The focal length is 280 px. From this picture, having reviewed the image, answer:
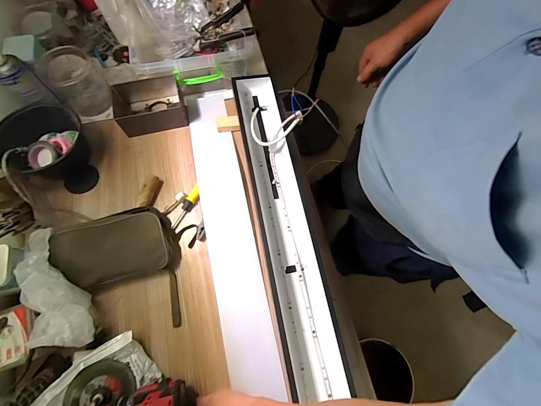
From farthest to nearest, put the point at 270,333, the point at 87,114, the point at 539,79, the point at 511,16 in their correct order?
the point at 87,114 → the point at 270,333 → the point at 511,16 → the point at 539,79

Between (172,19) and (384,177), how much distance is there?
2.343 feet

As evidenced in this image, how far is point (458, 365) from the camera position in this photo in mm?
1023

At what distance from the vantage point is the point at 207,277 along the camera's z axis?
0.568m

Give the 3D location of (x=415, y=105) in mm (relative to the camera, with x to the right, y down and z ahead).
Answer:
(152, -102, 281)

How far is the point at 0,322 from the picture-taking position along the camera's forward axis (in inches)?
18.00

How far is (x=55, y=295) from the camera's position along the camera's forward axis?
0.458 metres

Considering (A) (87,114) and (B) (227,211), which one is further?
(A) (87,114)

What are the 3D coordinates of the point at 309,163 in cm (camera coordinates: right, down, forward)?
(21.0, -21.1, 146.6)

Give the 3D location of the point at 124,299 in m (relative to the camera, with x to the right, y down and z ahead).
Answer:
(-0.276, 0.182, 0.539)

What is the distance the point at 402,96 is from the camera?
0.984 feet

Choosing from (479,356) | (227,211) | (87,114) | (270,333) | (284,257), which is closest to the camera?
(270,333)

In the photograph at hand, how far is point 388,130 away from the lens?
31.7 centimetres

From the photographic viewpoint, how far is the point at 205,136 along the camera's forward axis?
2.224ft

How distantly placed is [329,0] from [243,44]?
27.0cm

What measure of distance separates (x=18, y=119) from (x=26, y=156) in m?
0.089

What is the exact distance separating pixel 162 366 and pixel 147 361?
2.7cm

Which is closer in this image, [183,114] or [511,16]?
[511,16]

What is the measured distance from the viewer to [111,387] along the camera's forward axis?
48.0 centimetres

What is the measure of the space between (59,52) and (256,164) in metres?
0.543

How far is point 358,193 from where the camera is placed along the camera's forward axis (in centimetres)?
47.2

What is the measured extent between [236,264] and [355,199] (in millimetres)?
271

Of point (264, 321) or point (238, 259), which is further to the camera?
point (238, 259)
